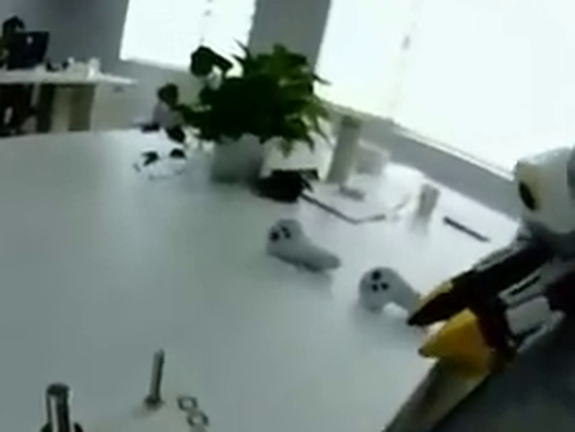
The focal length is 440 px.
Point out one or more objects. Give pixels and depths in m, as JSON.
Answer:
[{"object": "slim stud", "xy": [156, 376], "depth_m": 0.347}, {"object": "leafy plant", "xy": [252, 98], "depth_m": 1.036}]

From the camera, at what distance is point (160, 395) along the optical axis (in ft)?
1.22

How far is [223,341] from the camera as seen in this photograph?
0.48 metres

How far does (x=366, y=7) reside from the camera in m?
2.71

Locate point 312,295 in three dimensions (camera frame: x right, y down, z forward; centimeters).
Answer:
(3.8, 11.7, 64.3)

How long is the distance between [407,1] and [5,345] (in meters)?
2.89

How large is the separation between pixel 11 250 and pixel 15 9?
5.31m

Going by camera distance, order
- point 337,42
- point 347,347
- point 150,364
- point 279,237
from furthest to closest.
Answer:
point 337,42, point 279,237, point 347,347, point 150,364

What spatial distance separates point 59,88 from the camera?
326.5 centimetres

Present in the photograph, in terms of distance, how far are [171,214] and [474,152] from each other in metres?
2.23

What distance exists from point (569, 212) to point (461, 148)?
8.228 feet

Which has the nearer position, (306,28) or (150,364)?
(150,364)

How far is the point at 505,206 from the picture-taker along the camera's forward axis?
2419 millimetres

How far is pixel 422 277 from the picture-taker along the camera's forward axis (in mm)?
840

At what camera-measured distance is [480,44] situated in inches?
93.50

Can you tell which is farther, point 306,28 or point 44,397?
point 306,28

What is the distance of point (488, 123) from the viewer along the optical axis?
2.44 metres

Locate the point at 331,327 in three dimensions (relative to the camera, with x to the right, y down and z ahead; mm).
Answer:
(61, 146, 575)
